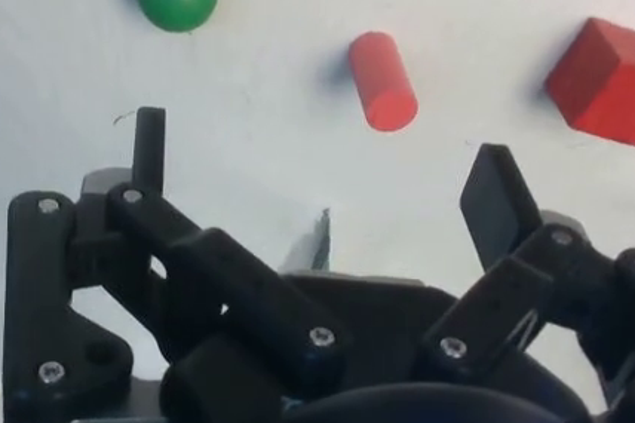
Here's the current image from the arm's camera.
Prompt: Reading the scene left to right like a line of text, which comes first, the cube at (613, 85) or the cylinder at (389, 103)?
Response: the cylinder

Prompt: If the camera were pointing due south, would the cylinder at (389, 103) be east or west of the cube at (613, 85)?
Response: east

